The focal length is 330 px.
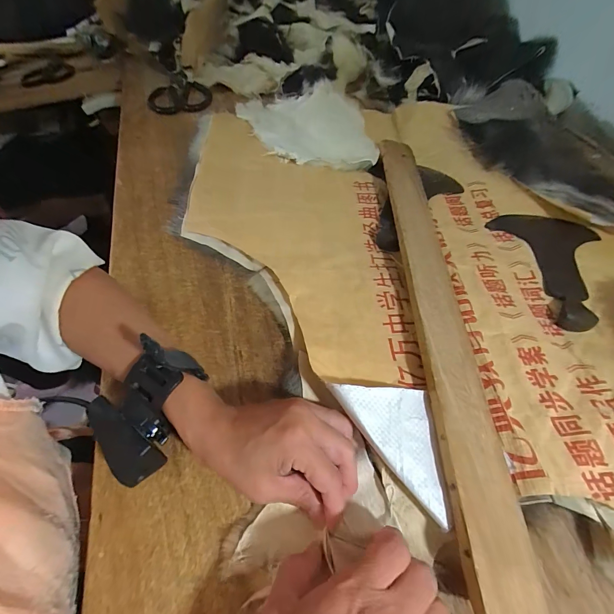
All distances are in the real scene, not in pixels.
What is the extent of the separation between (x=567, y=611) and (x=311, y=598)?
164 mm

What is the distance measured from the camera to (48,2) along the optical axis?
90.6cm

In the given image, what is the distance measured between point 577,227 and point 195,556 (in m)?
0.50

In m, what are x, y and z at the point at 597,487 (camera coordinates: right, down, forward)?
(0.198, 0.124, 0.224)

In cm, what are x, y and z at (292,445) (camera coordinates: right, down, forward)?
(-0.9, 9.0, 21.2)

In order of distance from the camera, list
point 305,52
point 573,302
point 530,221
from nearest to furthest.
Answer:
point 573,302 < point 530,221 < point 305,52

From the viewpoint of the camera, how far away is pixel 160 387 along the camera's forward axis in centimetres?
23.3

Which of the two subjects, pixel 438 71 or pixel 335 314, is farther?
pixel 438 71

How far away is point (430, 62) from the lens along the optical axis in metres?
0.55

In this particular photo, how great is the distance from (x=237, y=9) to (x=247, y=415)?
0.77 meters

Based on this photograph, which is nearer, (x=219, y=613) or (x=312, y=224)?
(x=219, y=613)

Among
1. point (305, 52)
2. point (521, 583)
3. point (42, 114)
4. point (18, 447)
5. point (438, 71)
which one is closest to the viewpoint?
point (521, 583)

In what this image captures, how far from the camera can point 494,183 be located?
17.03 inches

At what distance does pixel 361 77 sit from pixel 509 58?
0.770 ft

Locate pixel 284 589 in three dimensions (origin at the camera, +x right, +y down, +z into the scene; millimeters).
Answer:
(-13, 161, 187)

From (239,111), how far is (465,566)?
2.037ft

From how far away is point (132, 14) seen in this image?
0.65m

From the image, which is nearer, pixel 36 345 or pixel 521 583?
pixel 521 583

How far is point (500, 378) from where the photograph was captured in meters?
0.28

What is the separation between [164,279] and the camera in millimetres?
372

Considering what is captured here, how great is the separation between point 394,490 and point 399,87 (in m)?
0.63

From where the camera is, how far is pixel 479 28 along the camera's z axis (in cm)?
52.5

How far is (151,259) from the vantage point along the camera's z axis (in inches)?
15.27
